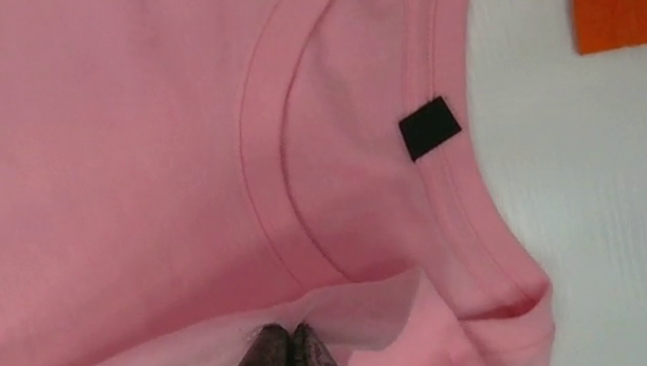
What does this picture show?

A pink garment with a black patch near its neckline lies on a white surface, with dark gripper tips at the bottom edge and part of an orange object in the top right corner.

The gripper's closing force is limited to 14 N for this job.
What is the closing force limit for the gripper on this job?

The closing force limit is 14 N.

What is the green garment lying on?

The garment is pink, not green, and it lies on a white surface.

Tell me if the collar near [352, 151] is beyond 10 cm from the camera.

yes

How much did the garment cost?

The photo can't tell that.

